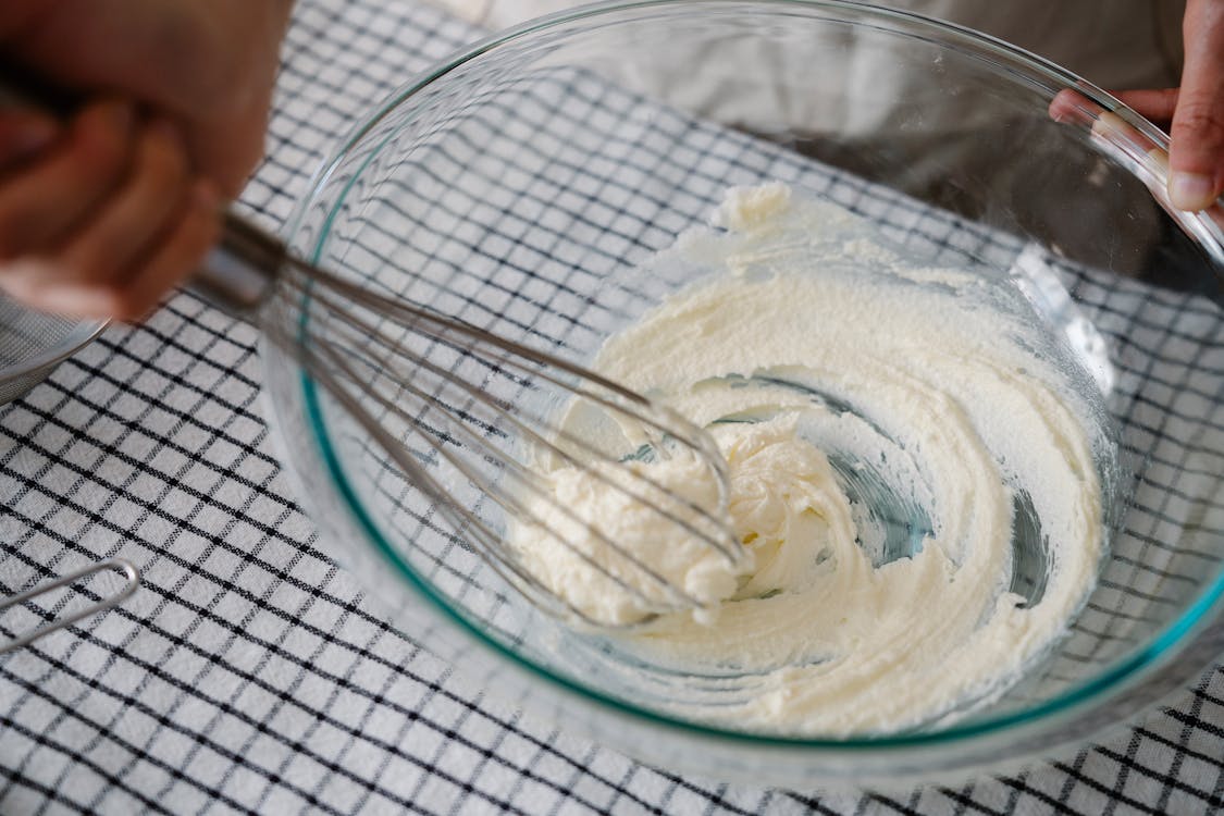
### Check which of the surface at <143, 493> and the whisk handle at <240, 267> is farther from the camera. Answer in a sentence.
Between the surface at <143, 493> and the whisk handle at <240, 267>, the object deeper in the scene is the surface at <143, 493>.

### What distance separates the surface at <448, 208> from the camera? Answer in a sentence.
From the viewpoint of this photo, the surface at <448, 208> is 23.1 inches away.

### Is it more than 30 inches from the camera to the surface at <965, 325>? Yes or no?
No.

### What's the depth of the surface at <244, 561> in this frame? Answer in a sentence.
The range from the camera to the surface at <244, 561> is 21.5 inches.

